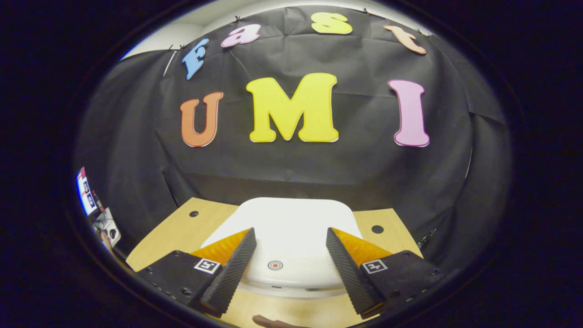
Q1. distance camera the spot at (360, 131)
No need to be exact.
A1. 47 centimetres

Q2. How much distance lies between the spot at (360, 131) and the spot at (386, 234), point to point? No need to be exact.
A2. 48 centimetres

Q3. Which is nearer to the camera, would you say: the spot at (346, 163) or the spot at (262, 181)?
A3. The spot at (346, 163)

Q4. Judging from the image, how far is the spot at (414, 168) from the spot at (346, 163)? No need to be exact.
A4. 32 centimetres

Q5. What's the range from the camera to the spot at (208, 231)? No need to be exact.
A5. 50 centimetres

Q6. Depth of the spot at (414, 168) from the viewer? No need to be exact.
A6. 46 centimetres

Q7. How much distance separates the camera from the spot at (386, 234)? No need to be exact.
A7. 44 centimetres

